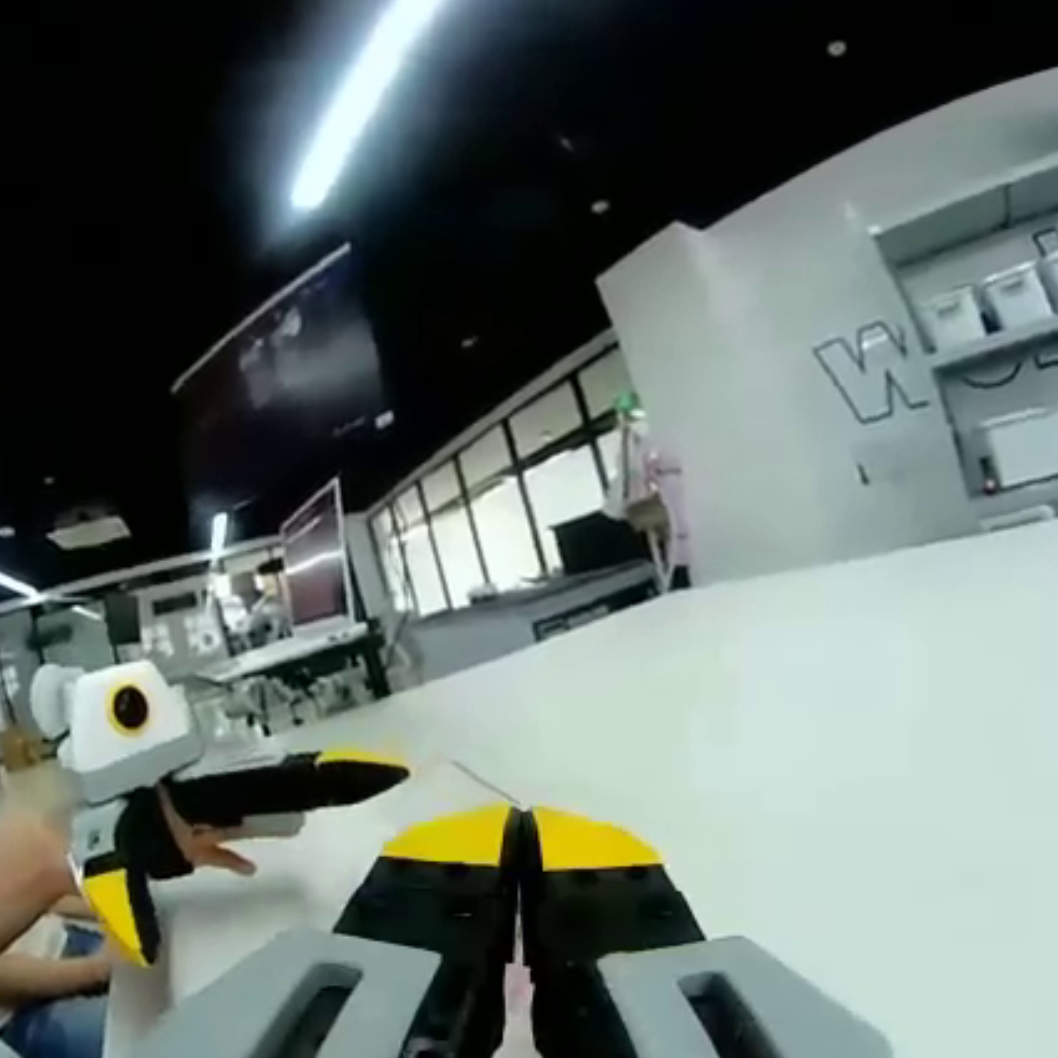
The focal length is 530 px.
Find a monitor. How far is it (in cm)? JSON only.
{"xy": [314, 531], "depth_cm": 91.8}
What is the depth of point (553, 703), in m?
0.60
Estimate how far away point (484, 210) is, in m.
2.43
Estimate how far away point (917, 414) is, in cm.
194.6
